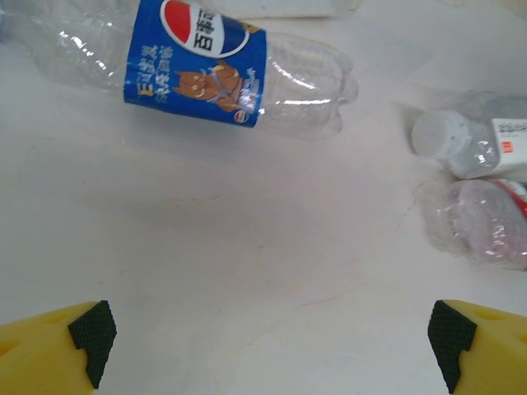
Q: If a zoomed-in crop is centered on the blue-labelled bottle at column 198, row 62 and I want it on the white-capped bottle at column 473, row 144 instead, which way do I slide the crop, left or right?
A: Right
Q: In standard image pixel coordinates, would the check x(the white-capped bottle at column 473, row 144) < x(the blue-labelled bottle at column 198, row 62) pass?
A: No
